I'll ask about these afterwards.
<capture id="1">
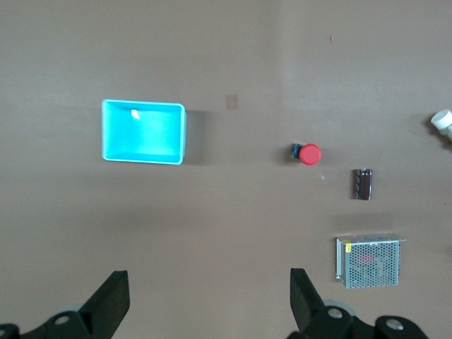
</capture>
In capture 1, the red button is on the right.
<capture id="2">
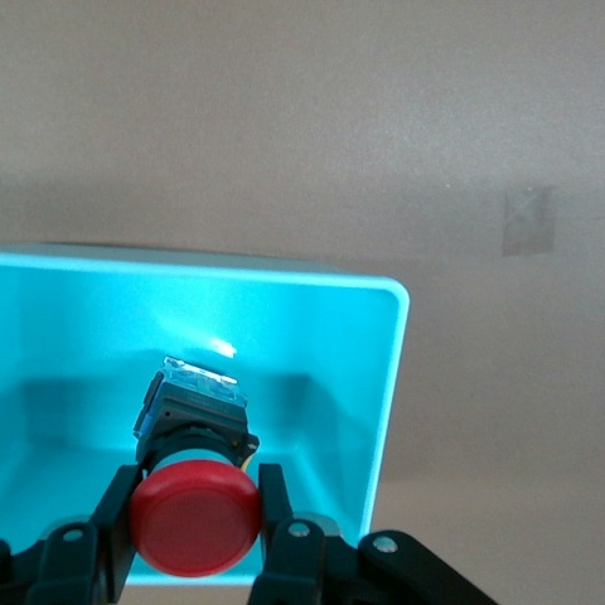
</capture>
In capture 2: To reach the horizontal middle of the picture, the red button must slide right.
